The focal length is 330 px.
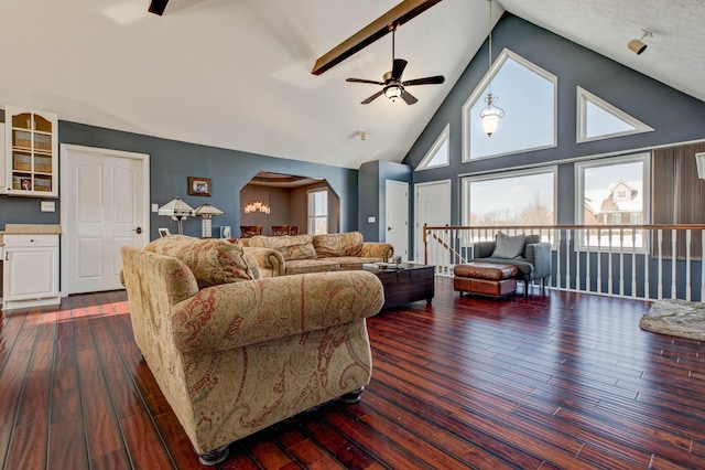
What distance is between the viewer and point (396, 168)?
8.00m

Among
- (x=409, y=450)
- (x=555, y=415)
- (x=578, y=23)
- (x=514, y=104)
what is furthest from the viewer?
(x=514, y=104)

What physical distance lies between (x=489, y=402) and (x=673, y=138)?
17.5 feet

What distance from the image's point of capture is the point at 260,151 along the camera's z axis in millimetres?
6602

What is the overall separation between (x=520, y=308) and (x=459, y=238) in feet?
8.36

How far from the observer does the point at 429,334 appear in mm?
2992

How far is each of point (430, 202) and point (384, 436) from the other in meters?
6.79

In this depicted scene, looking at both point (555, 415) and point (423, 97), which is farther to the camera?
point (423, 97)

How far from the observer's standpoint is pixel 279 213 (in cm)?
1159

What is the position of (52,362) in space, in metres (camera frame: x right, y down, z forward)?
(-2.15, 0.91, 2.39)

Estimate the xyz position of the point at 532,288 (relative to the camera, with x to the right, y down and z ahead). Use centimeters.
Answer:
(288, 85, 534)

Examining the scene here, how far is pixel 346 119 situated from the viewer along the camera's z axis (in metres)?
6.60

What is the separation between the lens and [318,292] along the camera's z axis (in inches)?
59.9

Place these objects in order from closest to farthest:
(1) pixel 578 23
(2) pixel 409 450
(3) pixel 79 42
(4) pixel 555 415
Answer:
(2) pixel 409 450
(4) pixel 555 415
(3) pixel 79 42
(1) pixel 578 23

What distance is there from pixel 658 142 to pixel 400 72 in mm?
3973

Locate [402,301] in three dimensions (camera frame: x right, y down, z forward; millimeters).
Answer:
(582, 774, 3879)

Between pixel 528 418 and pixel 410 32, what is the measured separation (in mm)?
5708

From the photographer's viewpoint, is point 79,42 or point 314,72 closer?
point 79,42

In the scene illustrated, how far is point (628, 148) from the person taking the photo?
5113 mm

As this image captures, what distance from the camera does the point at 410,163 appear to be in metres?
8.30

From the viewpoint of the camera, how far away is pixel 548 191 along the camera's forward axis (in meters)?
6.07

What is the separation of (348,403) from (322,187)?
29.6 ft

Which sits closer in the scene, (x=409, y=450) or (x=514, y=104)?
(x=409, y=450)
